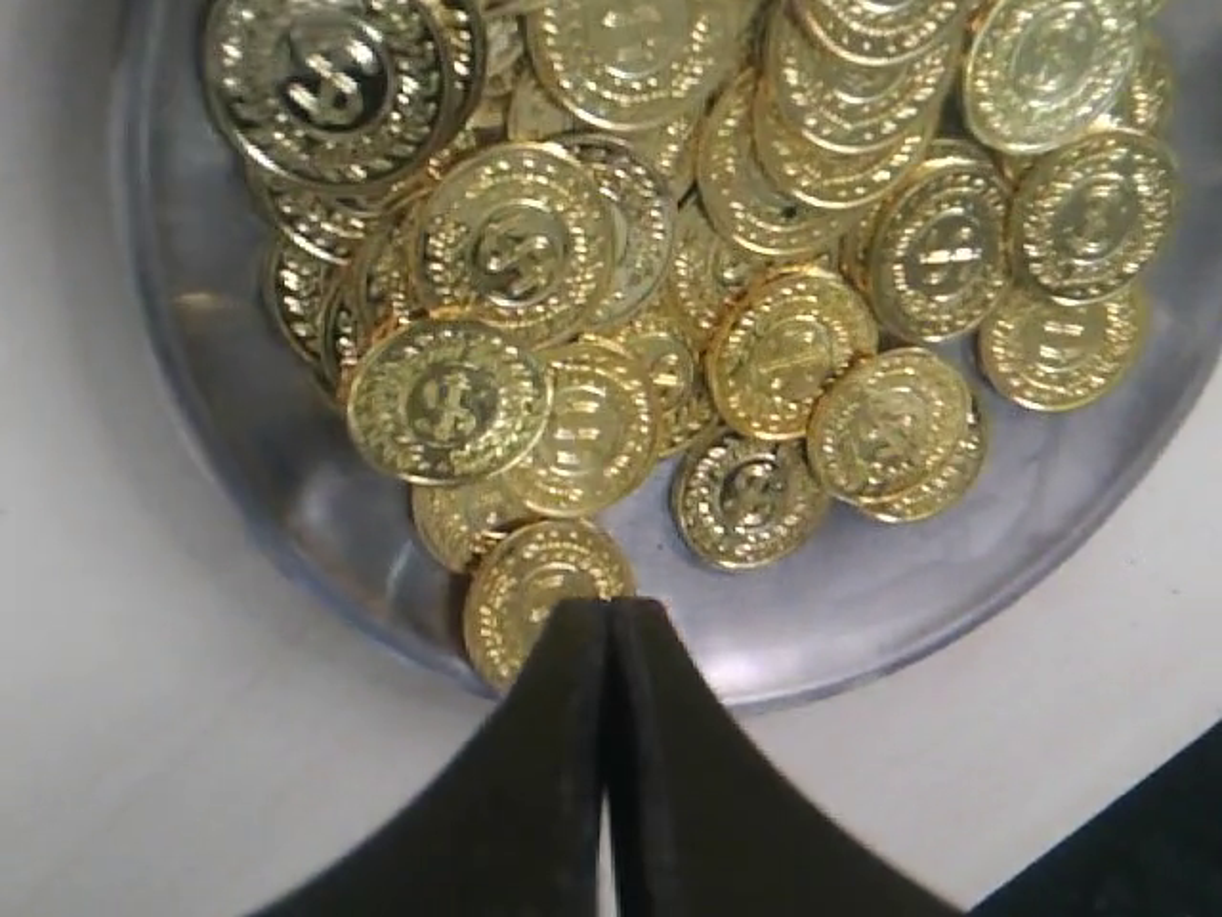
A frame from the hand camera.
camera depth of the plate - 20.5cm
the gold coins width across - 3.4cm
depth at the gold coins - 17.8cm
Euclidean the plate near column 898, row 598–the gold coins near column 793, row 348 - 6.5cm
